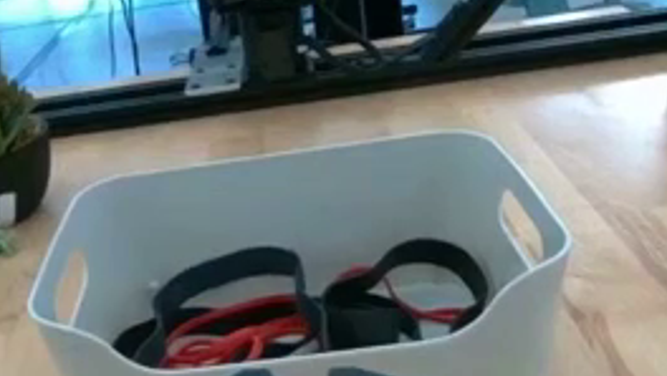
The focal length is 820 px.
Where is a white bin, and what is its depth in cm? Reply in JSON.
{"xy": [337, 200], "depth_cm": 39.9}
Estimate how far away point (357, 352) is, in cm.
27.9
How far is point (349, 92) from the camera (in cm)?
71.1
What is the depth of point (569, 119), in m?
0.584
